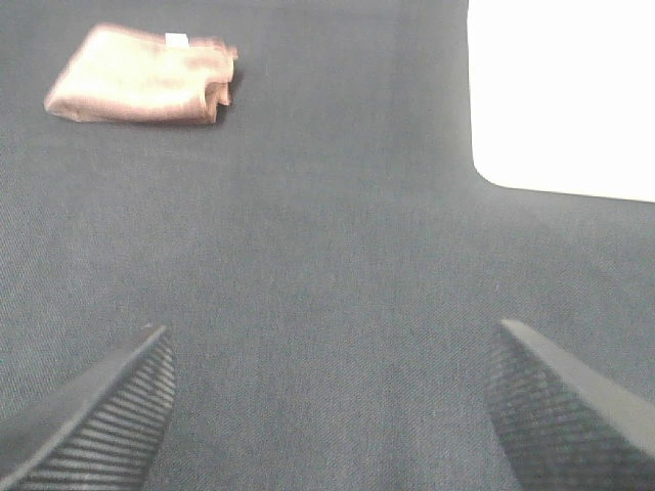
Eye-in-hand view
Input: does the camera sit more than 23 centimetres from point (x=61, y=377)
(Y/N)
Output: Y
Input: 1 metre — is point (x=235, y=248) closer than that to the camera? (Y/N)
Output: Y
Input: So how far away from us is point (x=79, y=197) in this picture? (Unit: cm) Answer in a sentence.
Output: The distance between the lens and point (x=79, y=197) is 46.5 centimetres.
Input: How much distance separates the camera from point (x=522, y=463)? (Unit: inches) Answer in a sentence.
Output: From the viewpoint of this photo, point (x=522, y=463) is 4.1 inches away.
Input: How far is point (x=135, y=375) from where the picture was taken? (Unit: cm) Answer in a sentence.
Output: Looking through the camera, point (x=135, y=375) is about 9.7 centimetres away.
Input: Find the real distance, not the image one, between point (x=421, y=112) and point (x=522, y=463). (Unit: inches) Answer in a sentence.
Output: The vector from point (x=421, y=112) to point (x=522, y=463) has a length of 18.5 inches.
